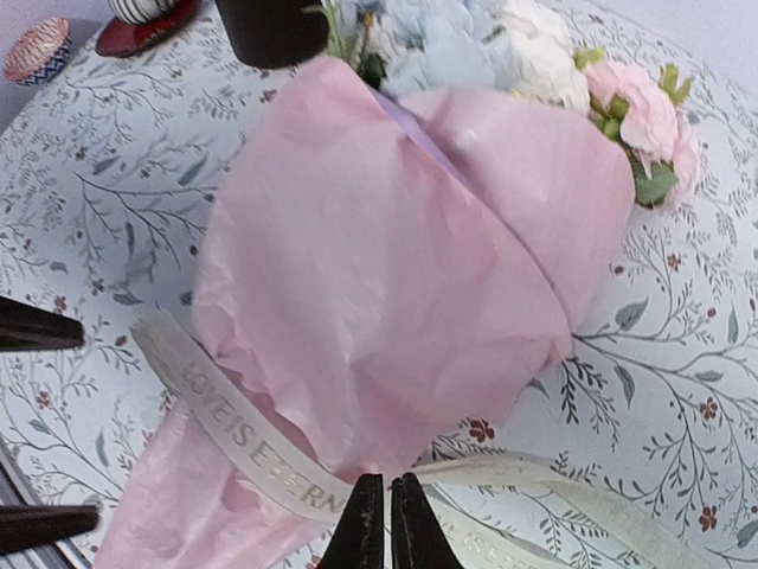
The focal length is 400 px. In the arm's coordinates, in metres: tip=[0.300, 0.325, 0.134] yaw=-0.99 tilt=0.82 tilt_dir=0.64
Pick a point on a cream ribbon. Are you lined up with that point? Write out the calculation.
Cream ribbon: pixel (280, 471)
Where the gripper would land if lowered straight down: (395, 468)
Gap right in the image ≈ -0.044 m
Gap up in the image ≈ -0.001 m
Image right, in the arm's axes = (cos(yaw), sin(yaw)) = (cos(-0.99), sin(-0.99)) = (0.549, -0.836)
Image up, in the arm's axes = (-sin(yaw), cos(yaw)) = (0.836, 0.549)
Move = gap right × image right + gap up × image up = -0.044 × (0.549, -0.836) + (-0.001) × (0.836, 0.549) = (-0.025, 0.036) m
Goal = tip + move = (0.300, 0.325) + (-0.025, 0.036) = (0.275, 0.361) m
Length of the move = √((-0.025)² + 0.036²) = 0.044 m
Lined up (within 0.02 m)? 0.044 ≥ 0.02, so no
